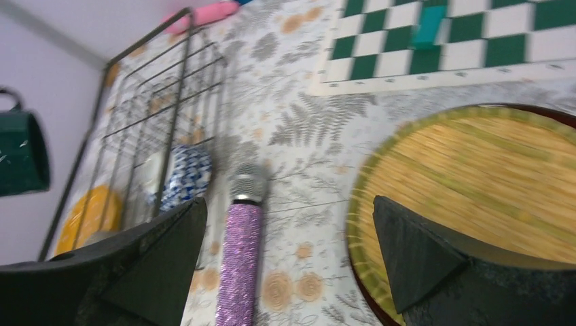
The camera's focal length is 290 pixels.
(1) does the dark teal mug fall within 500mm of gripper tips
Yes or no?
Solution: Yes.
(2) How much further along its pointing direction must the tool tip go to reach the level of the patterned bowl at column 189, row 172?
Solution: ~169mm.
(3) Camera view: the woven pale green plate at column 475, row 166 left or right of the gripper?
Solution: Right.
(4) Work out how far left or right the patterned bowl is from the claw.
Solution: Left by 139mm.
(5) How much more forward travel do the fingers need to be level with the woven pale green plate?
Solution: ~64mm.
